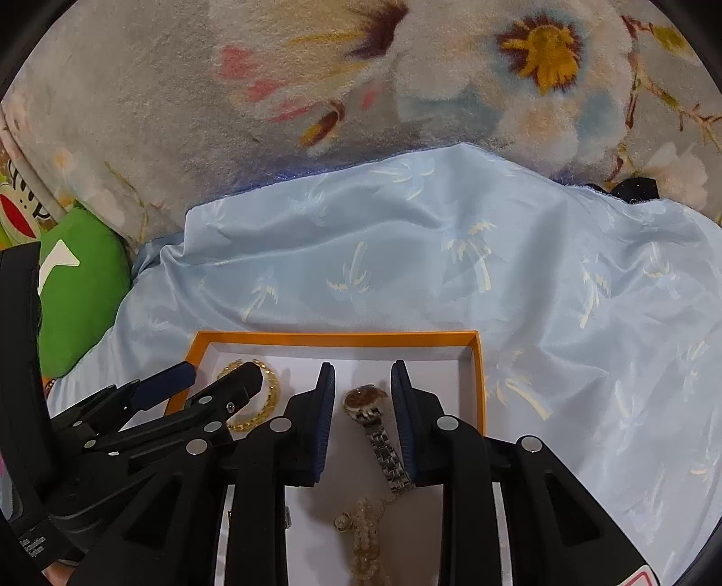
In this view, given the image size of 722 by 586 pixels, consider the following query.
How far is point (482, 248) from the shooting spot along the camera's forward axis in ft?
0.559

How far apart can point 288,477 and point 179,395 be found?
16.3 centimetres

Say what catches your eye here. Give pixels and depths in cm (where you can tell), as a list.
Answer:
- box (339, 338): 16.7 cm
- pale bead string (366, 537)
- silver watch (372, 422): 15.0 cm

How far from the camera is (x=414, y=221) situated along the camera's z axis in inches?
7.74

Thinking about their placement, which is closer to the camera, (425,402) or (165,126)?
(425,402)

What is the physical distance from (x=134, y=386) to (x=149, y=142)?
0.859ft

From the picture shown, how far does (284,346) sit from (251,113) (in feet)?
0.670

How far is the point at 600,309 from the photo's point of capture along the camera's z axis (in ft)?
0.434

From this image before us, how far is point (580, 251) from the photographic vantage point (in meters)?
0.138

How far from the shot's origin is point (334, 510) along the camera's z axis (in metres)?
0.125

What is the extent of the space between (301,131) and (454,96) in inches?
5.25

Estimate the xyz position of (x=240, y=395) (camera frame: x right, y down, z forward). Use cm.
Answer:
(-6.0, 4.5, 12.2)

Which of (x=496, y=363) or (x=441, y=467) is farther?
(x=496, y=363)

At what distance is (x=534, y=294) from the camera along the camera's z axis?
0.148 metres

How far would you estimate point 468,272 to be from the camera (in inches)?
6.76

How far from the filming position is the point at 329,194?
0.211 meters

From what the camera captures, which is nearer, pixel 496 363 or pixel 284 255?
pixel 496 363

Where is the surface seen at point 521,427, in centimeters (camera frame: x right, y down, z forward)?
(8.8, 6.9, 12.6)
